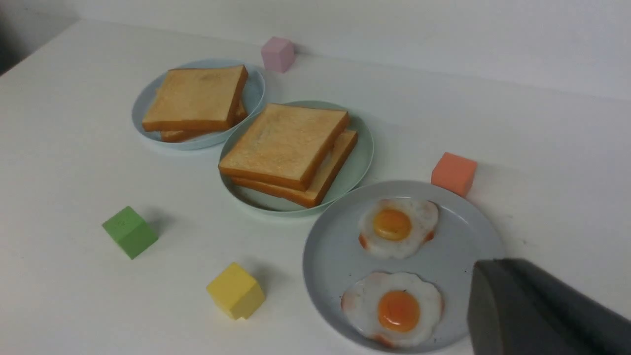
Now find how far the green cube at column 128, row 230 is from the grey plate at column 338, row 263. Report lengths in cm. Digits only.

21.9

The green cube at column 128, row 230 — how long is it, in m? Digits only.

0.048

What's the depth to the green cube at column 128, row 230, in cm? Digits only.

46.3

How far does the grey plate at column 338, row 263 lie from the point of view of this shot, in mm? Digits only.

442

